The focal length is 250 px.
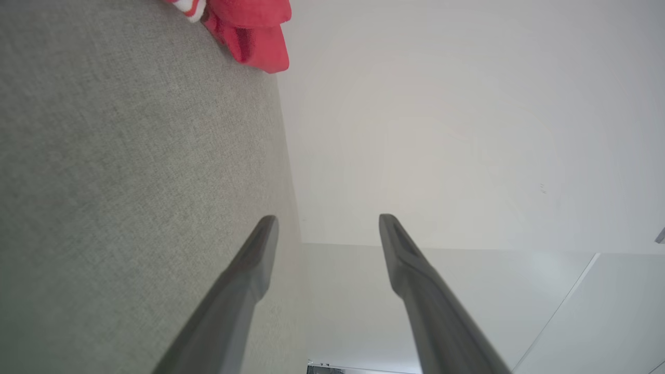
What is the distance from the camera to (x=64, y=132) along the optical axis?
103 millimetres

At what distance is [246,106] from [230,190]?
0.314 ft

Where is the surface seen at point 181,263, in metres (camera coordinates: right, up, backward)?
(-0.103, -0.045, -0.172)

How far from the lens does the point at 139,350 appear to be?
0.468 feet

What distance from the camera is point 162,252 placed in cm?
15.7

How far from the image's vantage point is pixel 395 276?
3.27 inches

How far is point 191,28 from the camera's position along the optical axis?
17.8cm

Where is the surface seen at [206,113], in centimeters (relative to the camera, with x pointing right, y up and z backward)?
(-9.8, 6.5, -19.7)

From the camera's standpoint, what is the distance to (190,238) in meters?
0.181

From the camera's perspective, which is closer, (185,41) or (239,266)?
(239,266)

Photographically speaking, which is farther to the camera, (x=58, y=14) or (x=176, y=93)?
(x=176, y=93)

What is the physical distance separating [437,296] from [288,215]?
1.201ft

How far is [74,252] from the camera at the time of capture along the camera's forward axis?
10.9 cm

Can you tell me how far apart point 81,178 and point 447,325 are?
0.505 feet

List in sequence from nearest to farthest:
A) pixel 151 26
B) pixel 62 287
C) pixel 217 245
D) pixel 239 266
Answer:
pixel 239 266
pixel 62 287
pixel 151 26
pixel 217 245

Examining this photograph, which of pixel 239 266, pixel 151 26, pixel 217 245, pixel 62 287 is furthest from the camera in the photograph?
pixel 217 245

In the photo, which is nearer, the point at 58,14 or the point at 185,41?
the point at 58,14

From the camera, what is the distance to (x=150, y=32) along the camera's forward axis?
0.143 meters

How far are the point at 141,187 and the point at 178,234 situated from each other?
0.042 m

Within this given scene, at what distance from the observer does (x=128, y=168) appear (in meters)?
0.132

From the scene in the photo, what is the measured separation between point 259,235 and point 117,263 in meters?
0.094

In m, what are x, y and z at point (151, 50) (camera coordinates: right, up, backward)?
(-0.105, 0.086, -0.144)

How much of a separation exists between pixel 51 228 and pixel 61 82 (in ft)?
0.199
